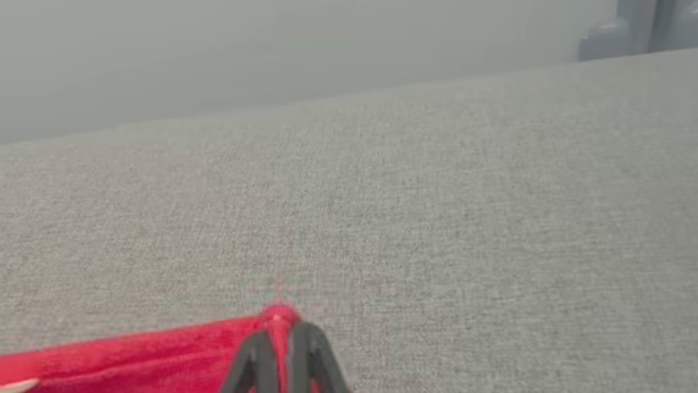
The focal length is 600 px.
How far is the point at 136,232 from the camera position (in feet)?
0.824

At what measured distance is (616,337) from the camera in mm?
167

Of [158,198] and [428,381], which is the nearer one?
[428,381]

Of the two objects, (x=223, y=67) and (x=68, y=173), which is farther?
(x=223, y=67)

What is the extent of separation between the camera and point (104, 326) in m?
0.205

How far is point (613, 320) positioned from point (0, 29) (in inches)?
26.48

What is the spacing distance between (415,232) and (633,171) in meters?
0.077

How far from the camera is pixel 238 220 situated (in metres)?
0.248

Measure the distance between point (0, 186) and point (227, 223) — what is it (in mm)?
147

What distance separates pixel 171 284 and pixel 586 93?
0.187m

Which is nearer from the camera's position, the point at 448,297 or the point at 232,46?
the point at 448,297

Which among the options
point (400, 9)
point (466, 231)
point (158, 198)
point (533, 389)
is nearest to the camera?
point (533, 389)

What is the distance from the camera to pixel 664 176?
21.7cm

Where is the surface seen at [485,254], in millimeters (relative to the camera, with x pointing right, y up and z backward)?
(44, -20, -203)

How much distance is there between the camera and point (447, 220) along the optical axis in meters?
0.221

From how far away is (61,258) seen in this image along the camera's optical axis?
244 millimetres

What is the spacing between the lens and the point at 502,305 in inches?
7.26

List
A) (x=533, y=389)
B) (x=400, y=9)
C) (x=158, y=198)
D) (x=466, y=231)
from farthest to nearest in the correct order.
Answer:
(x=400, y=9) > (x=158, y=198) > (x=466, y=231) > (x=533, y=389)

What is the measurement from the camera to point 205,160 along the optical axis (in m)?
0.289

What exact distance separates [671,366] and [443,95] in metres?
0.172

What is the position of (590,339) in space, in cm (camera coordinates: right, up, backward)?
(6.5, -4.0, -16.8)

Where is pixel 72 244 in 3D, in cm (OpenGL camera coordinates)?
(-12.1, -2.0, -25.2)

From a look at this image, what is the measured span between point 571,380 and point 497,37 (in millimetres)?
481
